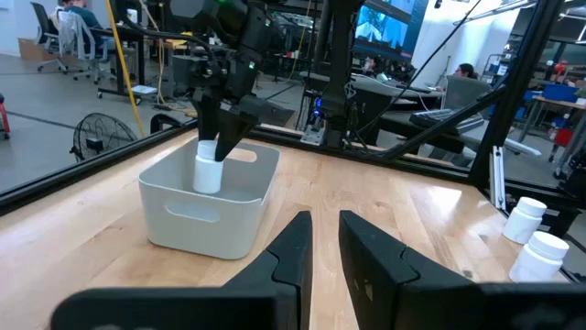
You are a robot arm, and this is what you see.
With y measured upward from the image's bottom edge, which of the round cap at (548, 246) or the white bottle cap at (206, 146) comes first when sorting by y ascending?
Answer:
The round cap
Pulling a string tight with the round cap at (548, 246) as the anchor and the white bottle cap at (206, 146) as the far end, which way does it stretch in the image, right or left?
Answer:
Left
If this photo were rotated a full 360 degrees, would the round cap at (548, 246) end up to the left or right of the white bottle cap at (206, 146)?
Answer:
Right
